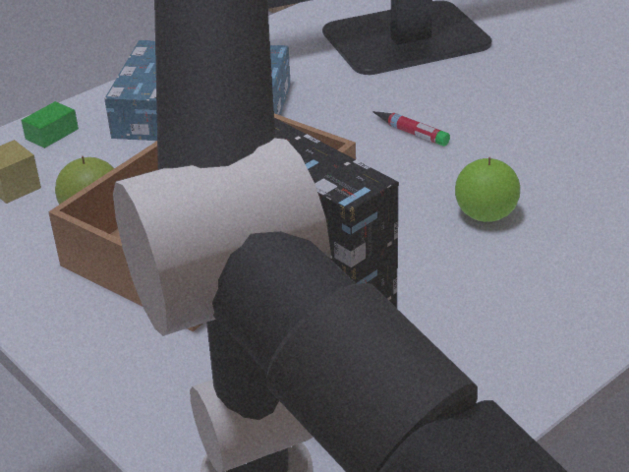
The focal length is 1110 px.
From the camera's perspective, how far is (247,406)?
881 mm

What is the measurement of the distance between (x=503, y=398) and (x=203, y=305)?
0.624 m

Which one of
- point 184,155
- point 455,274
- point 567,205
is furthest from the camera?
point 567,205

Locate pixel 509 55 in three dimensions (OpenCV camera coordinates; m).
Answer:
(0.284, -0.262, 1.620)

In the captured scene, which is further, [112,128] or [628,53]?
[628,53]

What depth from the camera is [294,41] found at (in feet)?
5.510

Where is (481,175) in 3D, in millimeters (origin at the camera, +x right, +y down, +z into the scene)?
(188, -68, 1258)

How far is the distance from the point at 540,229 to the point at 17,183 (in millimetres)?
630

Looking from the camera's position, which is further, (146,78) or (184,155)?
(146,78)

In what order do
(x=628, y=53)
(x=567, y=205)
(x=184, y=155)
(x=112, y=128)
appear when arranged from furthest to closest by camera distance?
1. (x=628, y=53)
2. (x=112, y=128)
3. (x=567, y=205)
4. (x=184, y=155)

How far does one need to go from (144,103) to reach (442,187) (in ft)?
1.305

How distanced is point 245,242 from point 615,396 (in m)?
1.734

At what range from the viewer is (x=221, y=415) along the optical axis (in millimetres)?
885

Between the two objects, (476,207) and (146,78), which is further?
(146,78)

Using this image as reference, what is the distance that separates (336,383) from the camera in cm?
46.1

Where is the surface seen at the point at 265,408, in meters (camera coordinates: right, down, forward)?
(-0.039, 0.138, 0.889)

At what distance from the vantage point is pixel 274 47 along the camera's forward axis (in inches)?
60.34

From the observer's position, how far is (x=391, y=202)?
34.54 inches

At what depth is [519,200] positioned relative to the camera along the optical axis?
52.35 inches

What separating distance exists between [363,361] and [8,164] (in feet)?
3.190

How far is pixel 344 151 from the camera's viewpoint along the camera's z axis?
129.2 centimetres

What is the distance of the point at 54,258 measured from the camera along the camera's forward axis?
1.271m

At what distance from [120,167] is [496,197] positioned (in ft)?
1.412
